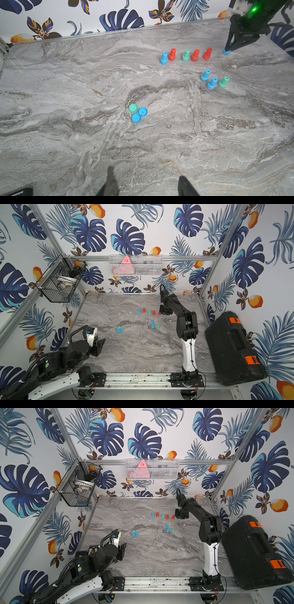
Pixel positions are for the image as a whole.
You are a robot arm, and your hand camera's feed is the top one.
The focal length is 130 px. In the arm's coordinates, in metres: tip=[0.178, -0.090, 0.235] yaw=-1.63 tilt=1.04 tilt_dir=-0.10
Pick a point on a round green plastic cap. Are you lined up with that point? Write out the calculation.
Round green plastic cap: at (133, 108)
Where the gripper would land if it went straight down: (140, 194)
Error right in the picture ≈ -0.027 m
Error up in the picture ≈ 0.206 m
Picture right, in the arm's axes = (cos(yaw), sin(yaw)) = (cos(-1.63), sin(-1.63)) = (-0.059, -0.998)
Picture up, in the arm's axes = (-sin(yaw), cos(yaw)) = (0.998, -0.059)
Move = error right × picture right + error up × picture up = -0.027 × (-0.059, -0.998) + 0.206 × (0.998, -0.059) = (0.207, 0.015) m
Target = tip + move = (0.178, -0.090) + (0.207, 0.015) = (0.385, -0.075) m
Length of the move = √(0.207² + 0.015²) = 0.208 m
Lined up (within 0.02 m)? 0.208 ≥ 0.02, so no
